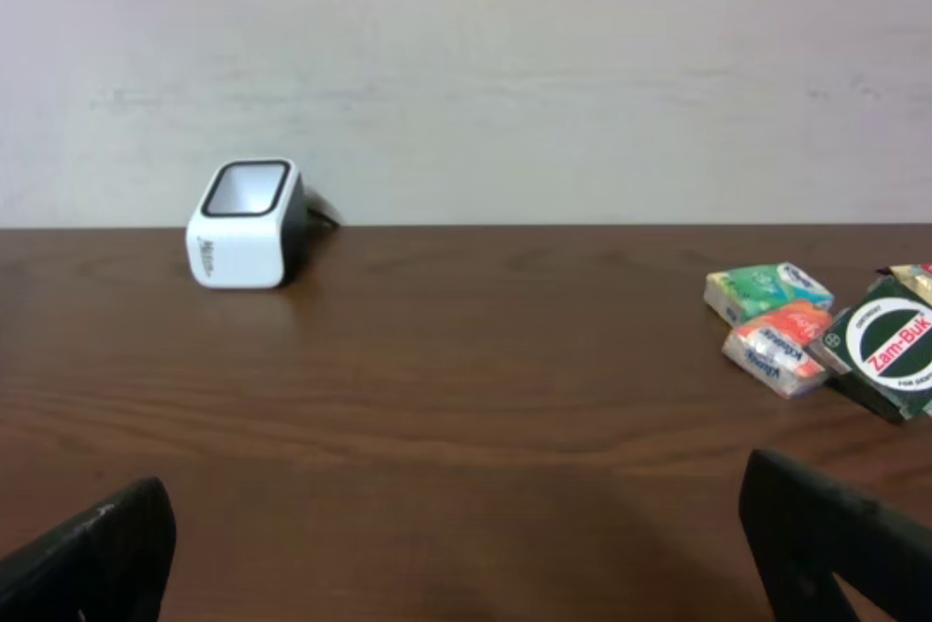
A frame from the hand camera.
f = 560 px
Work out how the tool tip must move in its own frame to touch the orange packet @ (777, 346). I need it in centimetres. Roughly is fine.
22 cm right, then 10 cm down, then 25 cm forward.
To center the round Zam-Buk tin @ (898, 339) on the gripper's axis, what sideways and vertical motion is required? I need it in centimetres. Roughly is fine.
27 cm right, then 8 cm down.
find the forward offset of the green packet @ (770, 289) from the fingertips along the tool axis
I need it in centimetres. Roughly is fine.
About 32 cm.
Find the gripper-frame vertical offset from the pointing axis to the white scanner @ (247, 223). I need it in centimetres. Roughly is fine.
6 cm down.
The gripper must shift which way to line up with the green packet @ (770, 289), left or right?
Right.
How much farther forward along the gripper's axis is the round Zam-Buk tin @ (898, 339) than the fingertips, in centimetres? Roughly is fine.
About 22 cm.
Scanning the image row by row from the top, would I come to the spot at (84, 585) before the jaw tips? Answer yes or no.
No.
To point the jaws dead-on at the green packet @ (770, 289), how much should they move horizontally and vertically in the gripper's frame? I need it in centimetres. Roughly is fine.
25 cm right, then 9 cm down.
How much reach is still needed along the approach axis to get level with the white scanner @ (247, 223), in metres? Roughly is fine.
About 0.39 m.
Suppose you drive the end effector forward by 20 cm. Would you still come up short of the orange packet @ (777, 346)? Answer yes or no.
Yes.
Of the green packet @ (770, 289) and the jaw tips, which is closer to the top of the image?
The green packet @ (770, 289).
